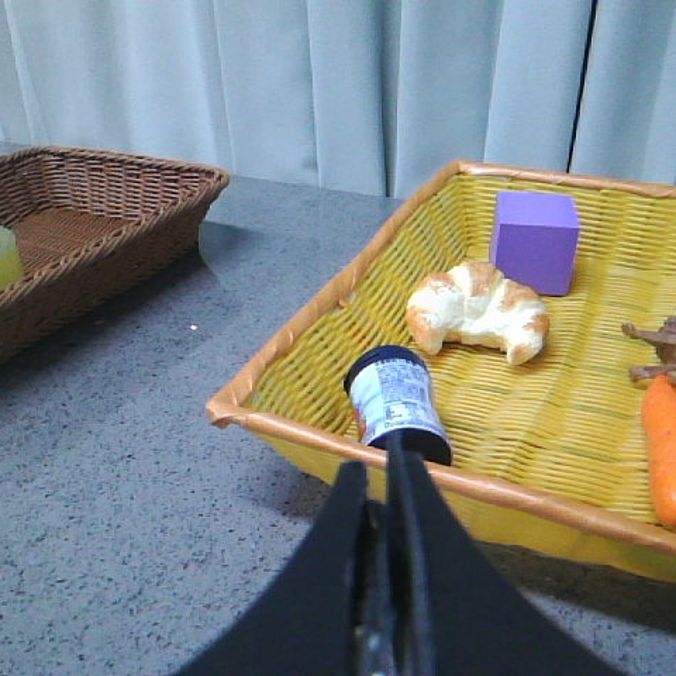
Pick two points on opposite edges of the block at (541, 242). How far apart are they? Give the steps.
True size ≈ 6.3 cm
Edge pixels: (493, 236), (577, 247)
Apparent size = √((577 − 493)² + (247 − 236)²) = 85 px
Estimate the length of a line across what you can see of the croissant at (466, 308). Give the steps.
True size ≈ 9.4 cm
Edge pixels: (409, 301), (548, 319)
Apparent size = √((548 − 409)² + (319 − 301)²) = 140 px
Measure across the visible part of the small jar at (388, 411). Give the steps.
True size ≈ 4.0 cm
Edge pixels: (356, 421), (431, 400)
Apparent size = √((431 − 356)² + (421 − 400)²) = 78 px
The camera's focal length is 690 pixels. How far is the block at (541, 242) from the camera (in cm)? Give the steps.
Depth = focal length × true size ÷ apparent size = 690 × 6.3 ÷ 85 = 51.1 cm
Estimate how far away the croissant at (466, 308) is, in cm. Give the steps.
Depth = focal length × true size ÷ apparent size = 690 × 9.4 ÷ 140 = 46.3 cm
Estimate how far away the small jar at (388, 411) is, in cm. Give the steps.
Depth = focal length × true size ÷ apparent size = 690 × 4.0 ÷ 78 = 35.4 cm
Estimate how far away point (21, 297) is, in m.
0.431
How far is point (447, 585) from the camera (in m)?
0.076
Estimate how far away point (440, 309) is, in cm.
46.5
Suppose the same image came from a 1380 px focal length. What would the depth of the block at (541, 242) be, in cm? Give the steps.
Depth = focal length × true size ÷ apparent size = 1380 × 6.3 ÷ 85 = 102.3 cm
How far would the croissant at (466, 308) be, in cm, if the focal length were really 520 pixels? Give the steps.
Depth = focal length × true size ÷ apparent size = 520 × 9.4 ÷ 140 = 34.9 cm
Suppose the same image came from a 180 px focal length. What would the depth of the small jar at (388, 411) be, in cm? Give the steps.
Depth = focal length × true size ÷ apparent size = 180 × 4.0 ÷ 78 = 9.2 cm
